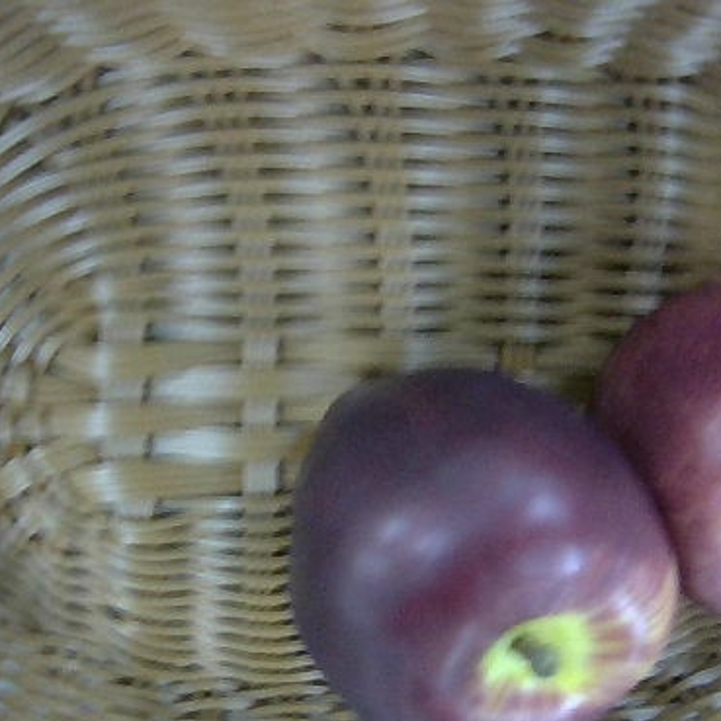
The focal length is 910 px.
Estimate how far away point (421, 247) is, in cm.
21.8
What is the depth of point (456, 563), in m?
0.162
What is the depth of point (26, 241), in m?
0.208
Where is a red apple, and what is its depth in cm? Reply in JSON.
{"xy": [485, 575], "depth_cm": 16.0}
